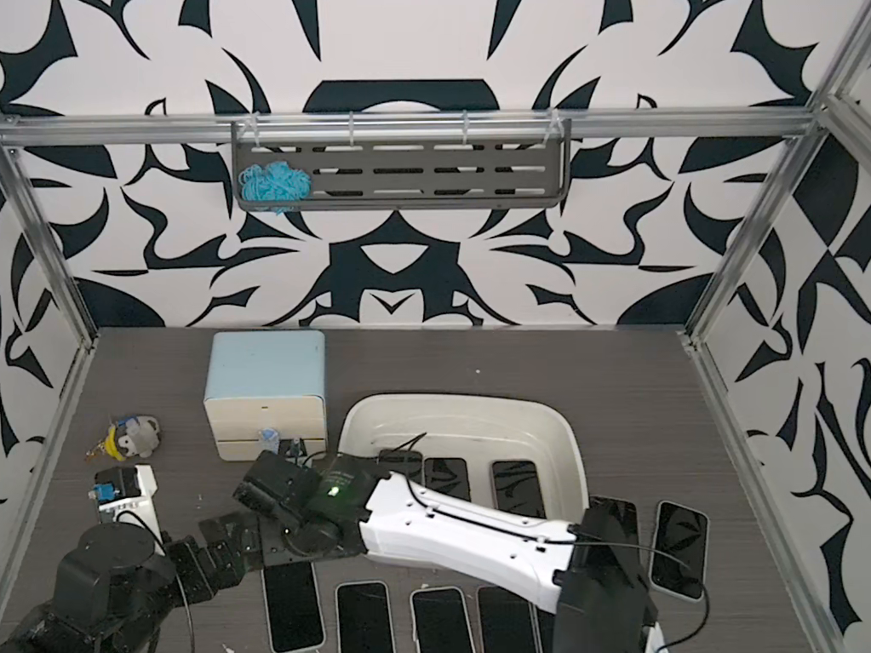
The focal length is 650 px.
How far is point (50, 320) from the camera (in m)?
1.156
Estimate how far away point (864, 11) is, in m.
0.827
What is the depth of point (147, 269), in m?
1.159
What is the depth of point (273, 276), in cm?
116.3
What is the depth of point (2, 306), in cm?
100.0
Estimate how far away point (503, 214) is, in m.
1.082
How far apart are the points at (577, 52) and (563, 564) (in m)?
0.720
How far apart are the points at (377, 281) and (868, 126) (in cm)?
71.8
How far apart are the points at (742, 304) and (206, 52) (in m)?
0.975
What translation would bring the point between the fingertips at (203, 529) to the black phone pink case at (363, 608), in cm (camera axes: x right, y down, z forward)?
17.5, 14.7, 18.6
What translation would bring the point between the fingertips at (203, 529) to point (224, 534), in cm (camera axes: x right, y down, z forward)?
4.2, -1.4, -9.3
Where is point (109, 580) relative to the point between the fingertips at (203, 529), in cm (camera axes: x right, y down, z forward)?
-1.4, -1.0, -22.8
